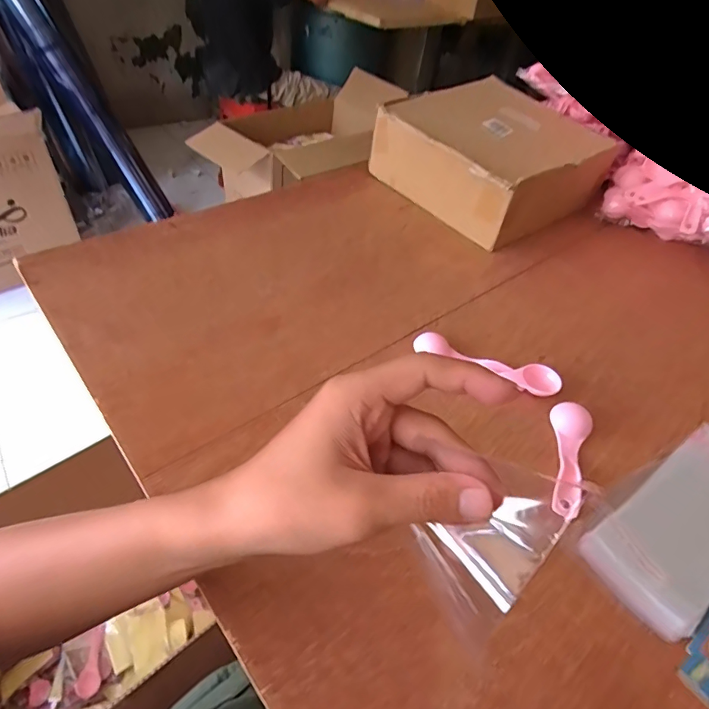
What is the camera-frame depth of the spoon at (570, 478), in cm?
38.2
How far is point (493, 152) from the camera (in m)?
0.630
